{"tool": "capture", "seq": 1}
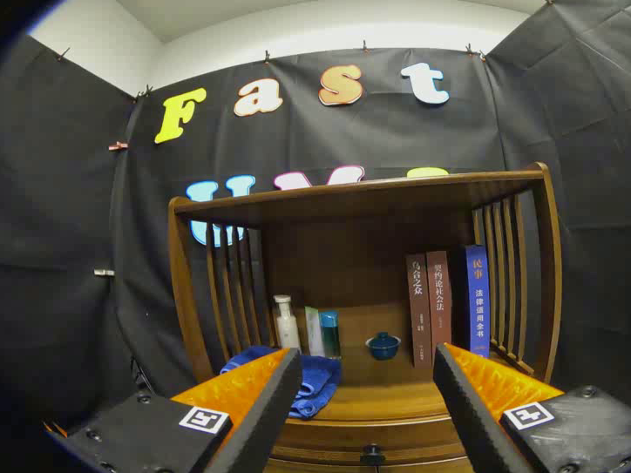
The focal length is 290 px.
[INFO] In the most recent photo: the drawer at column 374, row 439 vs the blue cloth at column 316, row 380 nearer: the drawer
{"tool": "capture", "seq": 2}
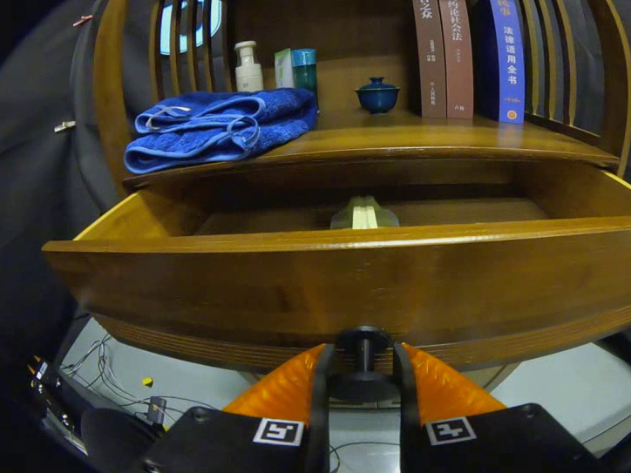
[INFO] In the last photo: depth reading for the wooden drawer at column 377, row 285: 12 cm
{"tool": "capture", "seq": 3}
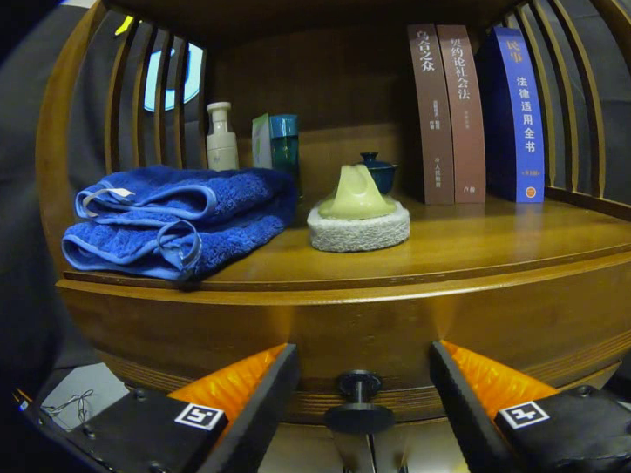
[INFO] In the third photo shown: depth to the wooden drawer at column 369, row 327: 13 cm
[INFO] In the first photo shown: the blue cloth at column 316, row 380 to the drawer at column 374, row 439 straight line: 14 cm
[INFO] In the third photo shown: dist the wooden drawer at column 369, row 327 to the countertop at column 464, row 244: 9 cm
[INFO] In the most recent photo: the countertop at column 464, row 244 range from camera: 16 cm
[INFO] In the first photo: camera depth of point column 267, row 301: 71 cm
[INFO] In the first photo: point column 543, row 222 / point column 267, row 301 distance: 63 cm
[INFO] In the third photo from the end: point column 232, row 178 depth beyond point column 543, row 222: 84 cm
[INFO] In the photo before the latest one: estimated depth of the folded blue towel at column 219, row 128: 23 cm
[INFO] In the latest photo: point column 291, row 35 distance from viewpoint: 40 cm
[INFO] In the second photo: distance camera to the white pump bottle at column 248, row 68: 38 cm
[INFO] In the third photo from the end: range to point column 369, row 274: 68 cm
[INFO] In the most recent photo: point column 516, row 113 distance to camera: 23 cm
